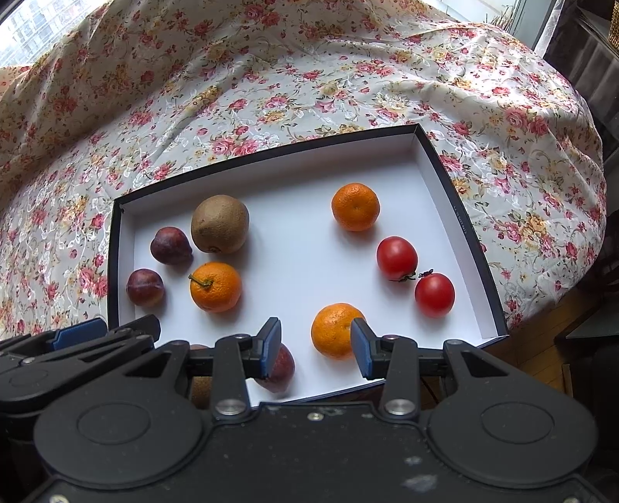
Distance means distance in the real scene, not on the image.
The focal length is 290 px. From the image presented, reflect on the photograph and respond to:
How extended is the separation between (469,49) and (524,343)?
69.2 cm

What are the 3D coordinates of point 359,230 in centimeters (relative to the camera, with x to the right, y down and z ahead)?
(3.6, -2.0, 24.6)

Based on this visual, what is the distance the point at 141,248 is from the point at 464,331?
32.8 centimetres

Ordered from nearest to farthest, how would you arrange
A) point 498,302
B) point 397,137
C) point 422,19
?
1. point 498,302
2. point 397,137
3. point 422,19

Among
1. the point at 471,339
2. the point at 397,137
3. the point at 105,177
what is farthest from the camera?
the point at 105,177

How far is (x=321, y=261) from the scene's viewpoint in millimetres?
253

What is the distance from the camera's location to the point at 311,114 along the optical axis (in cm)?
32.0

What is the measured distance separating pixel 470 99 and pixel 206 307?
0.369 m

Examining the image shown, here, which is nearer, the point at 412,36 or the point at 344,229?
the point at 344,229

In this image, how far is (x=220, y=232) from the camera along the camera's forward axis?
0.223 meters

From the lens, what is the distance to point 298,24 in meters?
0.349

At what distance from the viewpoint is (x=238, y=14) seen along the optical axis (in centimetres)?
30.6

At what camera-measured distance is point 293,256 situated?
0.256 metres

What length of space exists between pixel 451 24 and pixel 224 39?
1.321 feet

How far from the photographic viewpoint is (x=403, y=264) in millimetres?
224

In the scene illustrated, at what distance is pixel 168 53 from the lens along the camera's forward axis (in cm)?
32.2

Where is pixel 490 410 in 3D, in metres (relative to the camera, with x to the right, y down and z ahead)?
(0.039, 0.035, 0.049)

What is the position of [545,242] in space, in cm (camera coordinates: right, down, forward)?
(25.6, -1.4, 25.1)

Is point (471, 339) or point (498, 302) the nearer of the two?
point (498, 302)

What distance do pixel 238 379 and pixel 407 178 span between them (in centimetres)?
26.3

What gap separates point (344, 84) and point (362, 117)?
74 mm

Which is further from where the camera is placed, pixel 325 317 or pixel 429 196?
pixel 429 196

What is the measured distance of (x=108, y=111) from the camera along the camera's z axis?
1.174 ft
